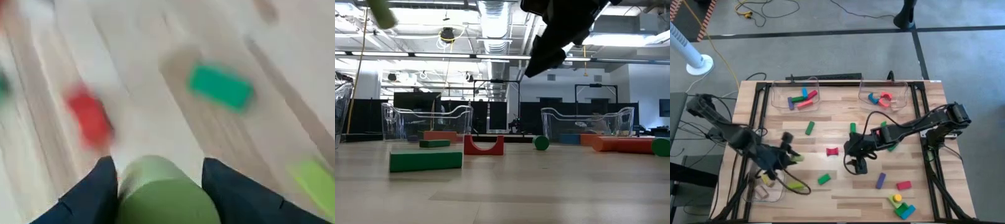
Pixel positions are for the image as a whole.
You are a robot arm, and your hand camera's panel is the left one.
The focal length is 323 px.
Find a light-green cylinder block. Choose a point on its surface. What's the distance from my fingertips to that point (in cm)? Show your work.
Where the fingertips would meet: pixel (159, 176), depth ≈ 11.0 cm
Light-green cylinder block: pixel (167, 222), depth ≈ 8.1 cm
Ahead = object depth - fingertip depth = 8.1 - 11.0 = -2.9 cm
Right of the fingertips ≈ 0.0 cm
Down from the fingertips ≈ 0.7 cm
Total distance = √(ahead² + right² + down²) = √((-2.9)² + 0.0² + 0.7²) = 3.0 cm
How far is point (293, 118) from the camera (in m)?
0.293
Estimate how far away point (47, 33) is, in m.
0.428
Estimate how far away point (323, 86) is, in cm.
29.2
